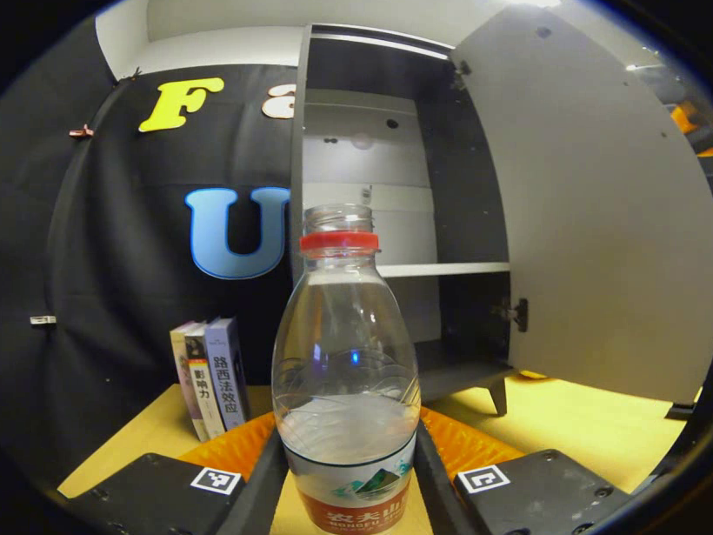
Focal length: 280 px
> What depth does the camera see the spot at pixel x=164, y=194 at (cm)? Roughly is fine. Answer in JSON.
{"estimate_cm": 66}
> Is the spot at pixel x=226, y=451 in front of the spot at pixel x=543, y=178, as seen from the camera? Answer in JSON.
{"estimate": true}
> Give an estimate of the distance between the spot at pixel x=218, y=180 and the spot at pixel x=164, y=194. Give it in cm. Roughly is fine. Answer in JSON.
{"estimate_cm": 18}
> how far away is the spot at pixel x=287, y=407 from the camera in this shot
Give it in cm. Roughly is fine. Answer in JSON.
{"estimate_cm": 9}
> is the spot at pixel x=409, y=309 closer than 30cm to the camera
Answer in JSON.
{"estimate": false}
